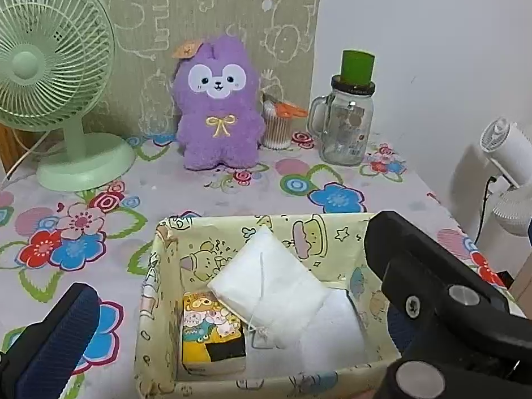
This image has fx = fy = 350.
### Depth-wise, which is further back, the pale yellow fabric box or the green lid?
The green lid.

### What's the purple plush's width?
123 millimeters.

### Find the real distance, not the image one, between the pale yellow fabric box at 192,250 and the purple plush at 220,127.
261 millimeters.

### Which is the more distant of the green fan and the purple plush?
The purple plush.

